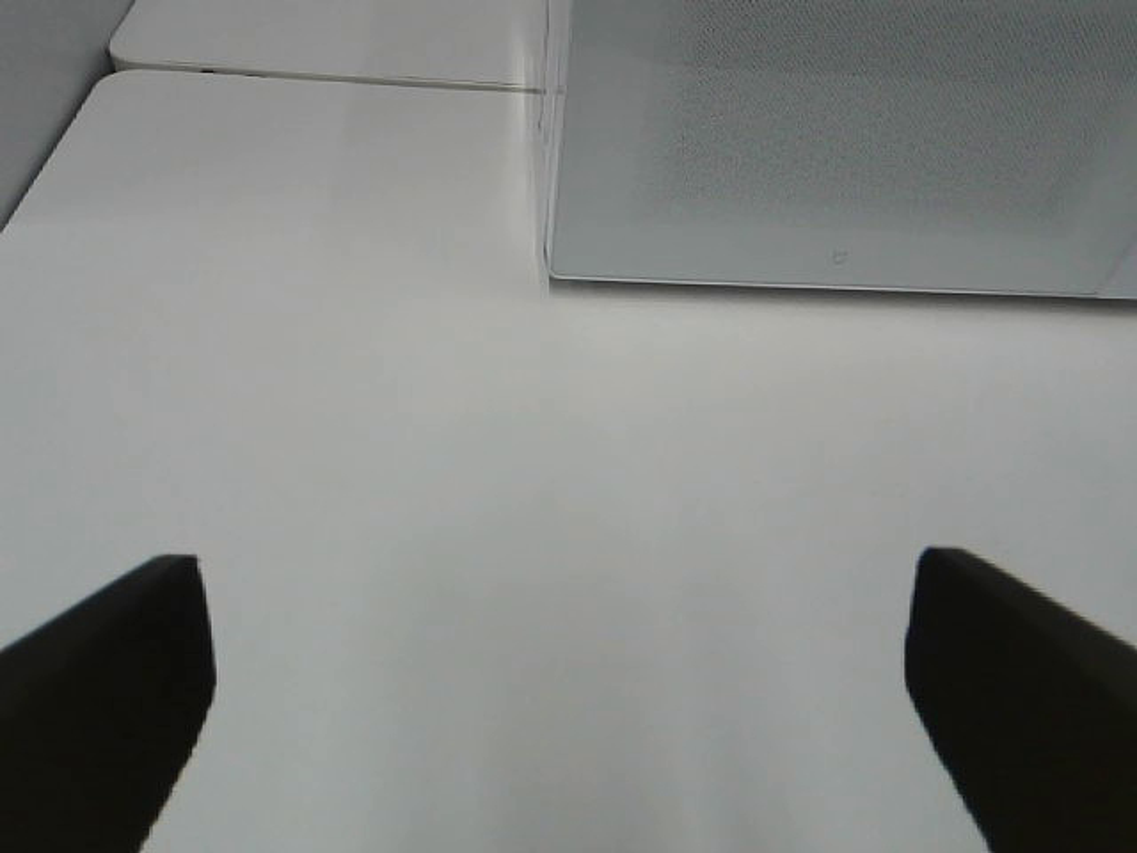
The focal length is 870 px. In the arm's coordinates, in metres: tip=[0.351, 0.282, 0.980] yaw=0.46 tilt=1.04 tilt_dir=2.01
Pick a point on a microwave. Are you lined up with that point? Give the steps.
Microwave: at (837, 143)
Going straight down, the gripper lands: below the picture
Error right in the picture ≈ 0.143 m
Error up in the picture ≈ 0.315 m
Picture right, in the arm's axes = (cos(yaw), sin(yaw)) = (cos(0.46), sin(0.46)) = (0.896, 0.444)
Picture up, in the arm's axes = (-sin(yaw), cos(yaw)) = (-0.444, 0.896)
Move = error right * picture right + error up * picture up = 0.143 * (0.896, 0.444) + 0.315 * (-0.444, 0.896) = (-0.012, 0.346) m
Goal = tip + move = (0.351, 0.282) + (-0.012, 0.346) = (0.339, 0.628) m
Length of the move = sqrt((-0.012)^2 + 0.346^2) = 0.346 m
Lined up (within 0.02 m)? 0.346 >= 0.02, so no
